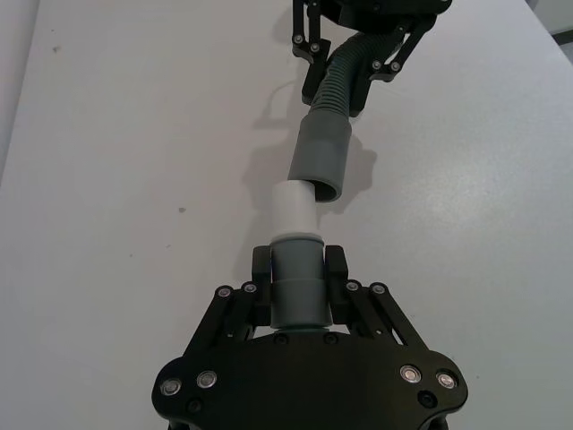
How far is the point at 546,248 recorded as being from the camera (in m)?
0.206

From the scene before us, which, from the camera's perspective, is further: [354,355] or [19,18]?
[19,18]

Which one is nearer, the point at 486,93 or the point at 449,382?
the point at 449,382

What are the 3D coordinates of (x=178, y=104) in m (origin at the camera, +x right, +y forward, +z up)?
(-0.087, 0.287, 0.092)

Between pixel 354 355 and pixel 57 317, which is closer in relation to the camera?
pixel 354 355

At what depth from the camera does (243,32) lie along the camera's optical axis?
34.7 centimetres

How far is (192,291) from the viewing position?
197mm

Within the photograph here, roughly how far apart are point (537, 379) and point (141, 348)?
196 mm

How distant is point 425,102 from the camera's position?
0.919 ft

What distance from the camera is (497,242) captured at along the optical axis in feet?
0.687

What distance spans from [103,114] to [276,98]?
14.0 centimetres

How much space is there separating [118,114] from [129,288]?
0.156 meters

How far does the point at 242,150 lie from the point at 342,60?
10.5cm

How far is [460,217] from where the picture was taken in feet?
0.722

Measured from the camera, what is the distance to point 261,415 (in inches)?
3.54

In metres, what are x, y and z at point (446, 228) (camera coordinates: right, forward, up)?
(0.099, 0.216, -0.008)

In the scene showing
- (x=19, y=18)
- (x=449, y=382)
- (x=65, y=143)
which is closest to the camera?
(x=449, y=382)

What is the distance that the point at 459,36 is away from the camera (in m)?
0.327

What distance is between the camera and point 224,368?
0.343 ft

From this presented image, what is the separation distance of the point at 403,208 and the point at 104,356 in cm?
19.0

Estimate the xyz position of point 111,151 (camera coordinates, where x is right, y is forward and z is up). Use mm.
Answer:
(-129, 259, 48)

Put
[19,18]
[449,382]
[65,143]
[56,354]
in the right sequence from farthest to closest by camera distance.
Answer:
[19,18] → [65,143] → [56,354] → [449,382]

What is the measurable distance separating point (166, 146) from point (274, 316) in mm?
171
